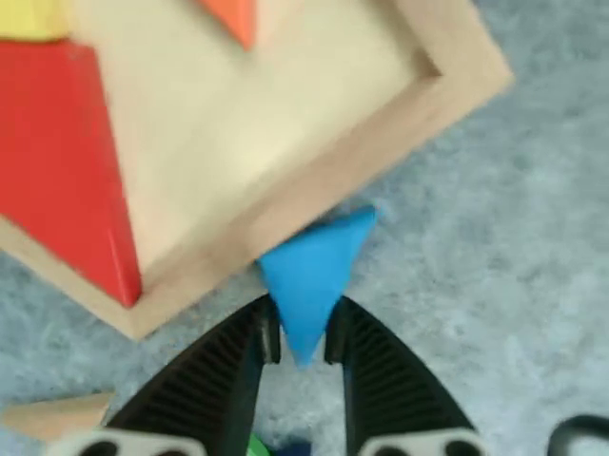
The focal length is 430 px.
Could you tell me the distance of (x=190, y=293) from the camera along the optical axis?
4.75 inches

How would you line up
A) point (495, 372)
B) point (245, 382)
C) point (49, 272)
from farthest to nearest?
1. point (495, 372)
2. point (49, 272)
3. point (245, 382)

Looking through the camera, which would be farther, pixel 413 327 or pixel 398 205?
pixel 413 327

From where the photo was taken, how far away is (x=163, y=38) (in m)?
0.09

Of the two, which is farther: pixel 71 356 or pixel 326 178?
pixel 71 356

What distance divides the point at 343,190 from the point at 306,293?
3.0 cm

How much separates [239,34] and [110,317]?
91mm

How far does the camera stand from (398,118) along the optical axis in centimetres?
9.1

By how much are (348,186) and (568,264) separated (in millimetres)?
66

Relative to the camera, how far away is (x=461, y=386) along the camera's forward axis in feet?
0.47

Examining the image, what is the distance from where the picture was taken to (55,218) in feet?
0.36

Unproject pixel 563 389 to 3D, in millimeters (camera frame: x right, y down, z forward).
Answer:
(81, 53, 141)

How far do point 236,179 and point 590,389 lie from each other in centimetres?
13.3

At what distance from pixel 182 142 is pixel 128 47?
2.3 centimetres

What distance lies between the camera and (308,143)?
0.10 metres

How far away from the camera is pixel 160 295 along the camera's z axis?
0.402ft

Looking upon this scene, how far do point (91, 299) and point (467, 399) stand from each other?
12.4cm

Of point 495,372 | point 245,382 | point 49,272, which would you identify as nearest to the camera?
point 245,382

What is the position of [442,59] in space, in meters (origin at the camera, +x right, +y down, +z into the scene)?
(0.025, -0.033, 0.084)

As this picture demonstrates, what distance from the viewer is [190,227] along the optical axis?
0.12 metres

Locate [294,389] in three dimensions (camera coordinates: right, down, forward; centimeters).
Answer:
(-0.8, 5.7, 15.1)

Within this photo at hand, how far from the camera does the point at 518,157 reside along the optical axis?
0.332 feet
